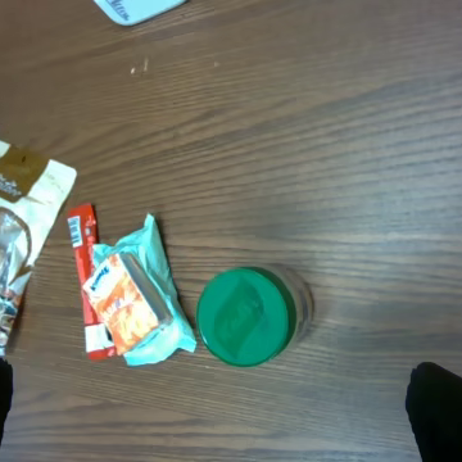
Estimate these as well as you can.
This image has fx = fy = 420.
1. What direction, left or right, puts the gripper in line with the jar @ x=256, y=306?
right
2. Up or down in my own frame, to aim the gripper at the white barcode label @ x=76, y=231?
down
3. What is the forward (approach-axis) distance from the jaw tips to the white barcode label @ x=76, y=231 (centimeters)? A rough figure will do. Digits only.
32
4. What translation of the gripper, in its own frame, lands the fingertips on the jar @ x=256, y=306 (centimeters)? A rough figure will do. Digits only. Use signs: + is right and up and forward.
(3, -9, 16)
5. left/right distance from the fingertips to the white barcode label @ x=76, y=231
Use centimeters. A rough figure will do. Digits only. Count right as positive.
-14
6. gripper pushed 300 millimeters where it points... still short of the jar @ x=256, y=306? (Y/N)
N
